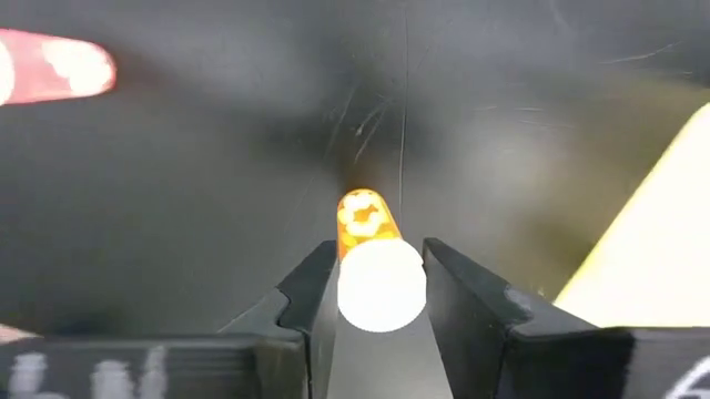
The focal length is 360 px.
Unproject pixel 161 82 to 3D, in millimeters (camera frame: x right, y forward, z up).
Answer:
(-86, 162, 51)

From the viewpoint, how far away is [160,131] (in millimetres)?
169

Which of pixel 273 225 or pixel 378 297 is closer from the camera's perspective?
pixel 378 297

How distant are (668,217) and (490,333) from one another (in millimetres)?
177

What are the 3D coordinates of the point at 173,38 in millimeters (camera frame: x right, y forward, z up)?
(-78, 156, 69)

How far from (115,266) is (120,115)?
0.082m

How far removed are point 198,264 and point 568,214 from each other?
0.634ft

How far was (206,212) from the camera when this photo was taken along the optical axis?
18.3 cm

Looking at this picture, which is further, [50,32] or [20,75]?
[50,32]

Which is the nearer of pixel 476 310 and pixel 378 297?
pixel 476 310

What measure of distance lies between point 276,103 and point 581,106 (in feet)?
0.458

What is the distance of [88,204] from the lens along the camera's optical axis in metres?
0.181

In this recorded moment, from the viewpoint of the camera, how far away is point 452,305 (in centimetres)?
8.2

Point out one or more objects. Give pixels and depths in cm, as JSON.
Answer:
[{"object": "amber bottle", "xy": [368, 222], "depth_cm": 13.0}]

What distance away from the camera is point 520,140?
170 mm

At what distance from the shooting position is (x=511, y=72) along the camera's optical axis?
161mm

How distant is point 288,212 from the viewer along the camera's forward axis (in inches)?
7.19

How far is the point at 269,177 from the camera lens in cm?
17.7
